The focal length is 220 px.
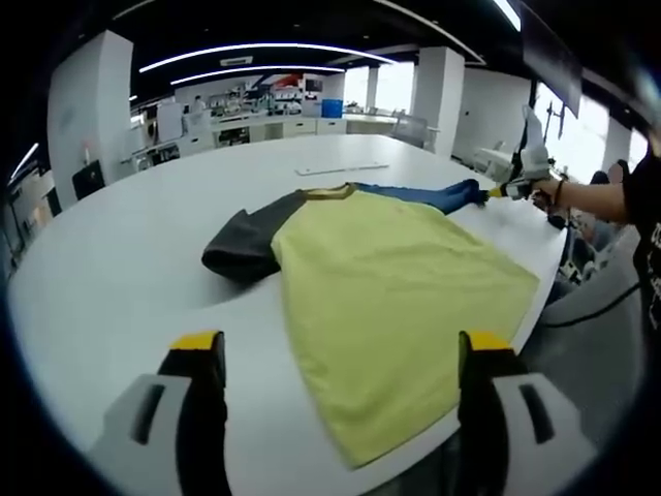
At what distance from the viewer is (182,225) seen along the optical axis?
0.341 m

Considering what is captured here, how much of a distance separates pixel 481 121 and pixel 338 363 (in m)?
5.539

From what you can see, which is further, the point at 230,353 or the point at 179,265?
the point at 179,265

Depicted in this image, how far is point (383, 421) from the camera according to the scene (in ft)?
0.424

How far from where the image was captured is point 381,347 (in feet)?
0.617

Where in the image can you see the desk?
[115,269]

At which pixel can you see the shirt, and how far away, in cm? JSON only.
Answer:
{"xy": [394, 279], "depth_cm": 26.2}

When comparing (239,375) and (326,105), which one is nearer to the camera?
(239,375)

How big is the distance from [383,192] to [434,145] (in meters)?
4.016

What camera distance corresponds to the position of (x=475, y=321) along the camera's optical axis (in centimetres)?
20.9

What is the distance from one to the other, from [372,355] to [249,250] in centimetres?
18.4

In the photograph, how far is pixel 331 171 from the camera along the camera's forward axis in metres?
0.590

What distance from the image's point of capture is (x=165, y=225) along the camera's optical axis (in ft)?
1.106

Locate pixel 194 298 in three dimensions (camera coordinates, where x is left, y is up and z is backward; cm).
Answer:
(17.5, -6.7, -21.7)

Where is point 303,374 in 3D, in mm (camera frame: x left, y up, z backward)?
(32, -115, -164)

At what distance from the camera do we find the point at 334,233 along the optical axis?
0.333 metres

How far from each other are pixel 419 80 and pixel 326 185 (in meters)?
4.831

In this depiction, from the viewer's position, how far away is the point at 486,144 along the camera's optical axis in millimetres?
3707

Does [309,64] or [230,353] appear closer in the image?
[230,353]
